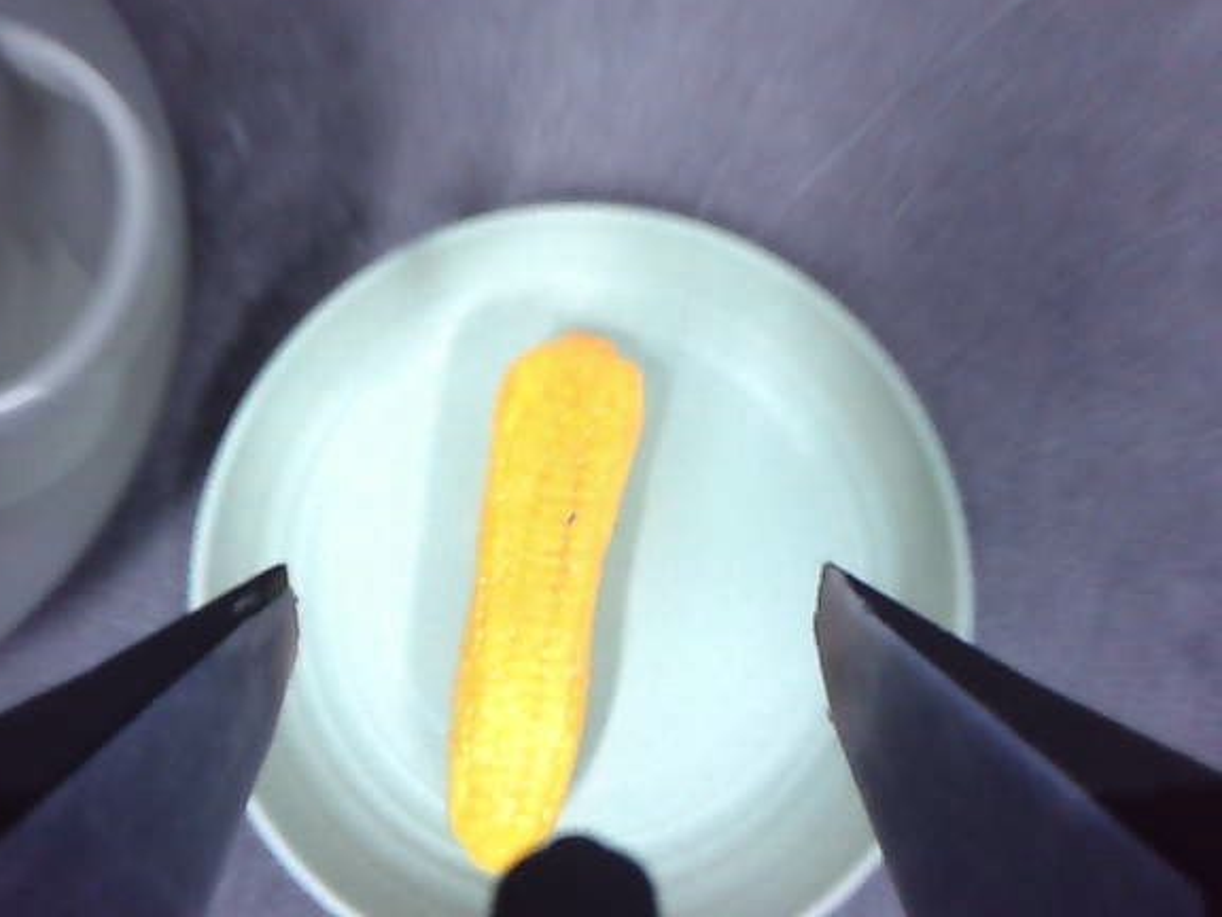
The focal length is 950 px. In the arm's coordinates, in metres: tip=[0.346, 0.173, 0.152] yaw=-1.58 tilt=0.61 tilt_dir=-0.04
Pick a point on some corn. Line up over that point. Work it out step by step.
Corn: at (548, 584)
Spot straight below the gripper: (545, 608)
Error right in the picture ≈ 0.001 m
Error up in the picture ≈ 0.005 m
Picture right, in the arm's axes = (cos(yaw), sin(yaw)) = (cos(-1.58), sin(-1.58)) = (-0.009, -1.000)
Picture up, in the arm's axes = (-sin(yaw), cos(yaw)) = (1.000, -0.009)
Move = error right * picture right + error up * picture up = 0.001 * (-0.009, -1.000) + 0.005 * (1.000, -0.009) = (0.005, -0.001) m
Goal = tip + move = (0.346, 0.173) + (0.005, -0.001) = (0.351, 0.172) m
Distance to move = sqrt(0.005^2 + (-0.001)^2) = 0.005 m
Lined up to begin with (within 0.02 m)? 0.005 < 0.02, so yes
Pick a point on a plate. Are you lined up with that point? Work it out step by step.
Plate: at (800, 474)
Spot straight below the gripper: (545, 608)
Error right in the picture ≈ 0.074 m
Error up in the picture ≈ 0.040 m
Picture right, in the arm's axes = (cos(yaw), sin(yaw)) = (cos(-1.58), sin(-1.58)) = (-0.009, -1.000)
Picture up, in the arm's axes = (-sin(yaw), cos(yaw)) = (1.000, -0.009)
Move = error right * picture right + error up * picture up = 0.074 * (-0.009, -1.000) + 0.040 * (1.000, -0.009) = (0.039, -0.074) m
Goal = tip + move = (0.346, 0.173) + (0.039, -0.074) = (0.385, 0.099) m
Distance to move = sqrt(0.039^2 + (-0.074)^2) = 0.084 m
Lined up (within 0.02 m)? 0.084 >= 0.02, so no
